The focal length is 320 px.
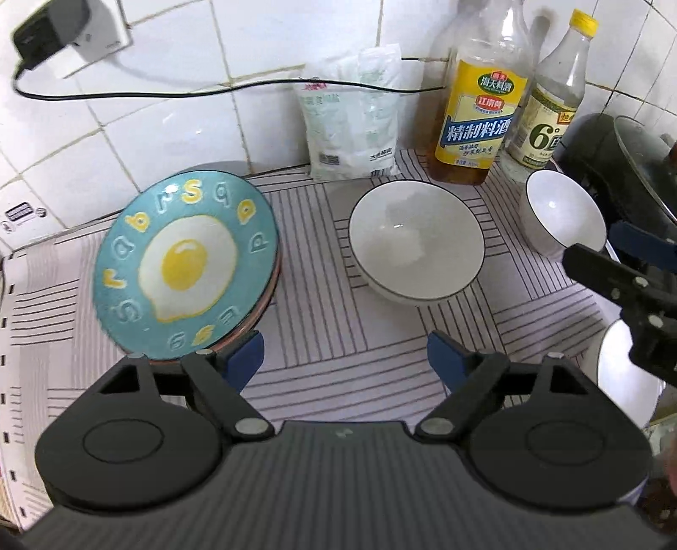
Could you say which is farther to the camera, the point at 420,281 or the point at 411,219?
the point at 411,219

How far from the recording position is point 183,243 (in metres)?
0.30

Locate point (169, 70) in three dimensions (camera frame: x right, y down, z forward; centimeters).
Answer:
(-16.3, -18.5, 22.4)

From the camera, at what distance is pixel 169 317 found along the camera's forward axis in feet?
0.87

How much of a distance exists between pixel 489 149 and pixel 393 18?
0.586 feet

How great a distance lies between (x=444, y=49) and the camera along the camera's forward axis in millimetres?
276

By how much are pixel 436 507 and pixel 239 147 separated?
37.5 cm

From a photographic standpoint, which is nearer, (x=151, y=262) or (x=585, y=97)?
(x=151, y=262)

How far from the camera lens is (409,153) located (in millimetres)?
394

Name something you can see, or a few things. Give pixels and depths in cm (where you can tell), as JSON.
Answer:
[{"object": "yellow-labelled cooking wine bottle", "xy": [478, 118], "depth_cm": 28.1}, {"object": "black cable", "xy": [169, 95]}, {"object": "smaller white bowl", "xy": [562, 211], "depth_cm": 32.5}, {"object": "white bag", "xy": [350, 114], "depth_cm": 28.4}, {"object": "vinegar bottle", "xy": [550, 110], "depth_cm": 27.3}]

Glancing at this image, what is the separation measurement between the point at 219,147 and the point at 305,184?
112 mm

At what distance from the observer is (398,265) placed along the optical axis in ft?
1.01

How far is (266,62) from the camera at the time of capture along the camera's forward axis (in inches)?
10.01

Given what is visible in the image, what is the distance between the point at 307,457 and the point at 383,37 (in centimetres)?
33.7

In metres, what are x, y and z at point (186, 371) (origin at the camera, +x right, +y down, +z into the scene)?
(-0.046, 0.031, 0.082)

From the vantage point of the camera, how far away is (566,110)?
0.863 feet

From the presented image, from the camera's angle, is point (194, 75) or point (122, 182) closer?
point (194, 75)

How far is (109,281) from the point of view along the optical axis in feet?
0.87
